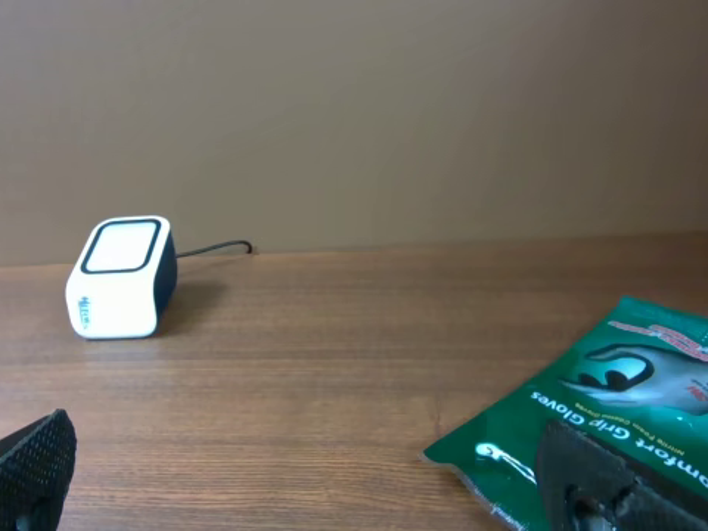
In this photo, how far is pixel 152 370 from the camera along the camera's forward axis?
413 mm

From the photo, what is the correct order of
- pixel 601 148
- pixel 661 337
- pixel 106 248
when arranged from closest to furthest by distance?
pixel 661 337 < pixel 106 248 < pixel 601 148

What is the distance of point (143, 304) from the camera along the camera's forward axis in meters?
0.443

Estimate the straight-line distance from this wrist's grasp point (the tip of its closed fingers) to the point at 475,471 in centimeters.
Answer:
24.4

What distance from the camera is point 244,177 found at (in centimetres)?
59.0

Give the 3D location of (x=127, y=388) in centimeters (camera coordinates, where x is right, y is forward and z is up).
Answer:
(-19.3, 39.0, -10.5)

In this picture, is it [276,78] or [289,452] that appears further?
[276,78]

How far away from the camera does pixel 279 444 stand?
33.7 centimetres

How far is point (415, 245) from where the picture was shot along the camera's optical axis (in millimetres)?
638

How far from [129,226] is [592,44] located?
21.38 inches

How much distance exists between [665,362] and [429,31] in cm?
38.9

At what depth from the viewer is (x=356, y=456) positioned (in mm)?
327

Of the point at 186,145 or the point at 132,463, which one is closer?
the point at 132,463

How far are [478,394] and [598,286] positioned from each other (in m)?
0.230

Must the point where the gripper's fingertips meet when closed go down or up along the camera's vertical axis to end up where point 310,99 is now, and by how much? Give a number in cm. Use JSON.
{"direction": "up", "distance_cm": 22.7}

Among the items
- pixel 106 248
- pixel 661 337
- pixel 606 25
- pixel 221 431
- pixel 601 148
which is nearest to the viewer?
pixel 221 431

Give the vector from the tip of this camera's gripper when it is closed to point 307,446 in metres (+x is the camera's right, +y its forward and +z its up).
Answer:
(-0.023, 0.241, -0.093)

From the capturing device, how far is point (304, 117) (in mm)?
562

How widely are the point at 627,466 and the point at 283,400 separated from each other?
1.071 ft

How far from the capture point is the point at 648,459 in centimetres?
30.0

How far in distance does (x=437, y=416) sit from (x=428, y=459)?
2.15 inches

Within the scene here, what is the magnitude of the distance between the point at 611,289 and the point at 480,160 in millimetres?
204

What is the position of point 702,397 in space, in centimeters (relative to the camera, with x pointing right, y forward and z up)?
(23.7, 35.1, -9.0)

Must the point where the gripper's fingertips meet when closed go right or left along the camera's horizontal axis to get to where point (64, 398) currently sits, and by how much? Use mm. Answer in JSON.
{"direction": "left", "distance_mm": 234}

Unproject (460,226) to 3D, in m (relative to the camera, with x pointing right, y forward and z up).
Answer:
(0.135, 0.633, 0.050)

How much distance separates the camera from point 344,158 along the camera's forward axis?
0.586 m

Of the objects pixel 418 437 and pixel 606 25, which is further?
pixel 606 25
